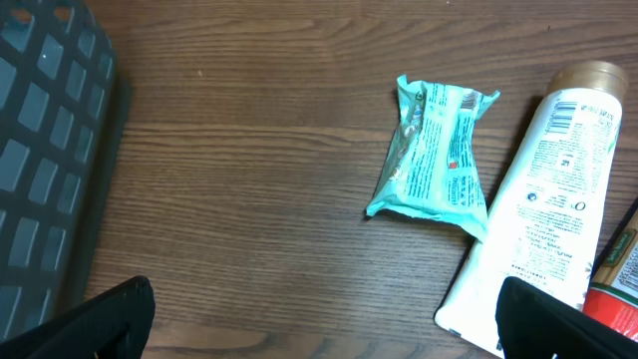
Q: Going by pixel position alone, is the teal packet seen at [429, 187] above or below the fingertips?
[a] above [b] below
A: [a] above
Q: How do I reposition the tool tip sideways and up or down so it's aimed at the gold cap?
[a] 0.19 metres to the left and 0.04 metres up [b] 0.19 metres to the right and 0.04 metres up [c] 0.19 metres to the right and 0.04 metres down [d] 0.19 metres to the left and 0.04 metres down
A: [b] 0.19 metres to the right and 0.04 metres up
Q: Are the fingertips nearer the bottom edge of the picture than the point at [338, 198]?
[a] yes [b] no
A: [a] yes
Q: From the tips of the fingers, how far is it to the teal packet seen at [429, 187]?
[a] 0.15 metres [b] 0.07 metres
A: [a] 0.15 metres
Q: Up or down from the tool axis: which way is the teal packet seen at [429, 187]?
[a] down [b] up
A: [a] down
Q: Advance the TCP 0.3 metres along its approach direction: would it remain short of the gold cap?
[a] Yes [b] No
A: [b] No
